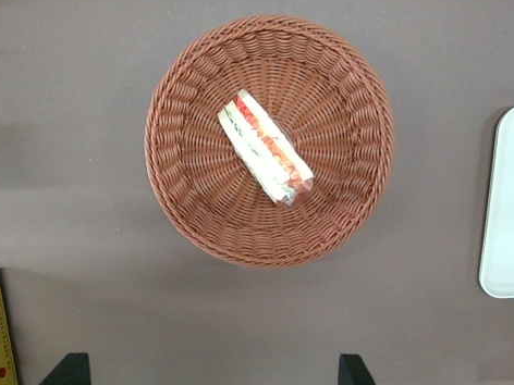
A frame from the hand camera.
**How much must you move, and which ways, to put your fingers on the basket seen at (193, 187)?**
5.8 centimeters to the left, then 3.6 centimeters up, then 39.8 centimeters forward

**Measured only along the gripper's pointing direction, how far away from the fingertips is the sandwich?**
31.2 centimeters

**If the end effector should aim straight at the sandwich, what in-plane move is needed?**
3.1 centimeters to the right, then 8.6 centimeters up

